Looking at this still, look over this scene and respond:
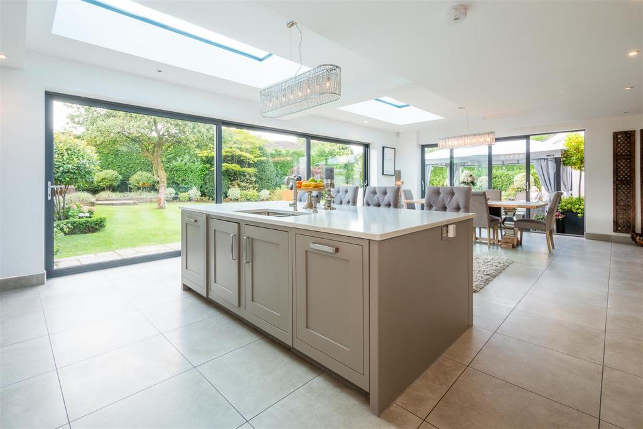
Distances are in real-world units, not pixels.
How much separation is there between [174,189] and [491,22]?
166 inches

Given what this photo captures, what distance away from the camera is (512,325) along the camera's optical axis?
2.25 metres

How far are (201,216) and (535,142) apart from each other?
709 centimetres

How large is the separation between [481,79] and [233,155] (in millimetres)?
3745

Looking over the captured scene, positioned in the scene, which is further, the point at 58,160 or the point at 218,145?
the point at 218,145

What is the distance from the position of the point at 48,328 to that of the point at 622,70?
5966 mm

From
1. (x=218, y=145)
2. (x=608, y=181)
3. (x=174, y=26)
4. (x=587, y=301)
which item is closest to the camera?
(x=587, y=301)

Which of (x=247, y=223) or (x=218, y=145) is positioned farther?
(x=218, y=145)

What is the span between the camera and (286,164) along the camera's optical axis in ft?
19.2

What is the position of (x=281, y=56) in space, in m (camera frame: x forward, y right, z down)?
(3.36, -0.45, -1.77)

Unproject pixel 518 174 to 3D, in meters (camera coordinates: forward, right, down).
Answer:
(6.75, 4.45, -0.91)

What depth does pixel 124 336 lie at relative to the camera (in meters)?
2.11

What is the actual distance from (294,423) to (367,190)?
9.94ft

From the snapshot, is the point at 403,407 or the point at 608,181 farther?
the point at 608,181

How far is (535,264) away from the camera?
3.96m

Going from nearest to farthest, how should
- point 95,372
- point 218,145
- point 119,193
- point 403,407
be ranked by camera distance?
point 403,407 → point 95,372 → point 119,193 → point 218,145

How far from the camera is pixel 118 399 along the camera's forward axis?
1.48 m

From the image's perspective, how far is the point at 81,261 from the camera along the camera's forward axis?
146 inches

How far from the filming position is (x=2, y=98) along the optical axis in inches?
117

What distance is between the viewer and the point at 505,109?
5.20 m

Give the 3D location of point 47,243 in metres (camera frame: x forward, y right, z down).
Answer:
(3.44, -3.15, 0.33)

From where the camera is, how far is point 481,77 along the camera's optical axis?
3602mm

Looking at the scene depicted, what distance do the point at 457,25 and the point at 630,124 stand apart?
5.42 m
